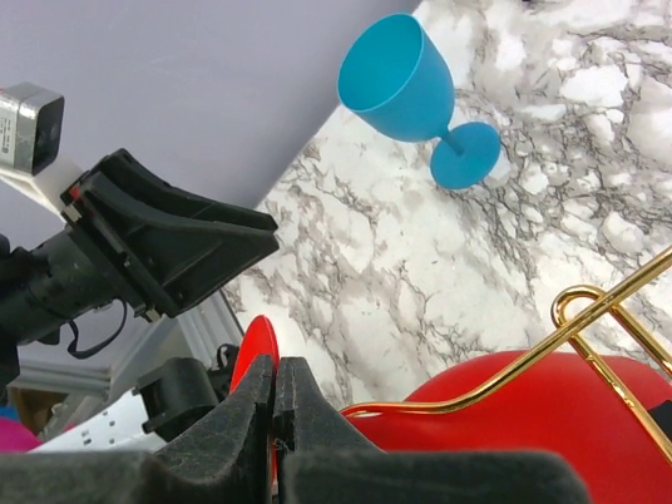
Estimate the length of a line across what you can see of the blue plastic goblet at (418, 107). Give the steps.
True size ≈ 7.0 cm
Edges: (383, 133), (453, 83)
Size in the image = √((453 - 383)² + (133 - 83)²) = 86 px
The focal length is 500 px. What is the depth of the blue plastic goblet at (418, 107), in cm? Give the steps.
Depth = focal length × true size / size in the image = 500 × 7.0 / 86 = 40.7 cm
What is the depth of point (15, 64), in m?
0.49
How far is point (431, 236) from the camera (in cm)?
51.2
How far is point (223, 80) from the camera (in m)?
0.60
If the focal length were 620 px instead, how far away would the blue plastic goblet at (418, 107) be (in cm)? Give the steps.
Depth = focal length × true size / size in the image = 620 × 7.0 / 86 = 50.5 cm
